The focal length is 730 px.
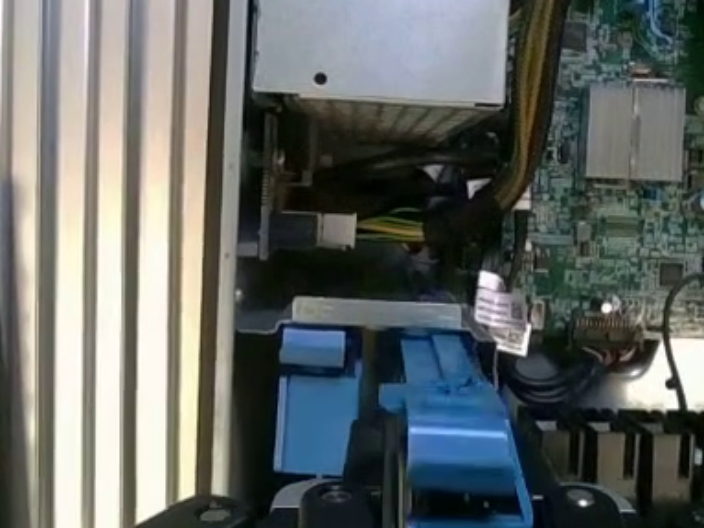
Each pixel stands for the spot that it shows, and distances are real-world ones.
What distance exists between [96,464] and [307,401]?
215mm

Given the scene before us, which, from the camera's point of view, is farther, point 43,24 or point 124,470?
point 124,470

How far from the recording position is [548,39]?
240 mm

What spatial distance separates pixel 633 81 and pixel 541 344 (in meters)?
0.126

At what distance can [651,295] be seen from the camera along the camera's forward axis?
331 millimetres

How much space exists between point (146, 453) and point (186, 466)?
0.068 feet

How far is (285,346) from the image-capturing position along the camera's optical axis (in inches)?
7.41

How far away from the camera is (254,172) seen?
20.6 centimetres

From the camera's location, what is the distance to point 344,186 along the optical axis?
0.268m

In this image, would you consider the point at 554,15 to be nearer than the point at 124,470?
Yes

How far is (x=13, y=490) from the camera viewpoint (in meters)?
0.360

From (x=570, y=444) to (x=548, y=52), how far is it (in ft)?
0.456

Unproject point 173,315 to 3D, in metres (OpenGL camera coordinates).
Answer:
(-0.086, -0.024, -0.355)

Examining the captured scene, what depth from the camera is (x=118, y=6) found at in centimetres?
34.0

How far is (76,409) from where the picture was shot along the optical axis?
1.186ft

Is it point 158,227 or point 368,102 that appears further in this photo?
point 158,227

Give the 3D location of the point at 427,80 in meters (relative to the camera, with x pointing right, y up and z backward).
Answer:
(0.019, 0.045, -0.176)
